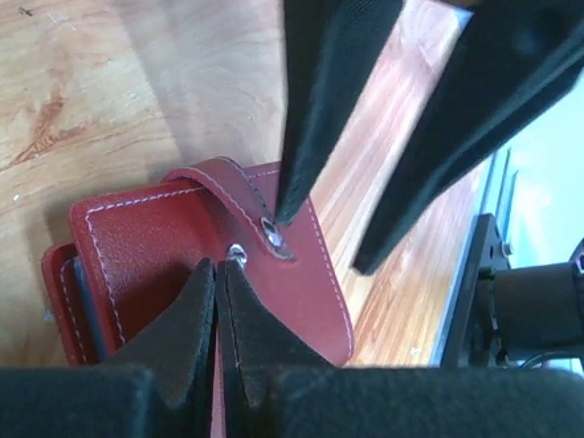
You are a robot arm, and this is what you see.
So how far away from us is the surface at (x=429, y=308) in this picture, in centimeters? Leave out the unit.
34.5
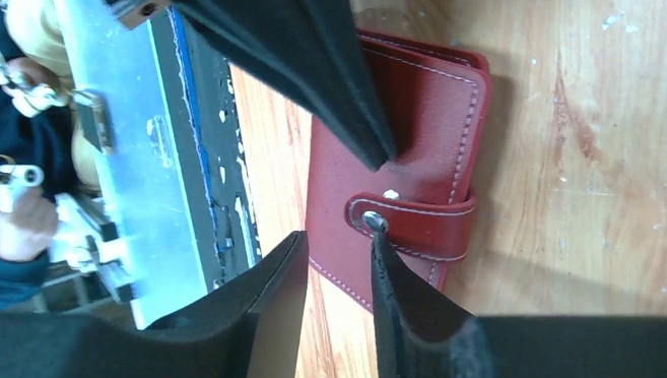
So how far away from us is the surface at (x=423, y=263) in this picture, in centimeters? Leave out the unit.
14.5
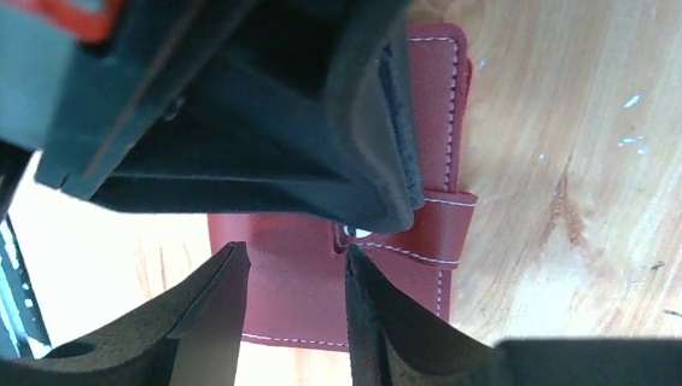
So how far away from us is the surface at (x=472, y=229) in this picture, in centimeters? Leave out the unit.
16.1
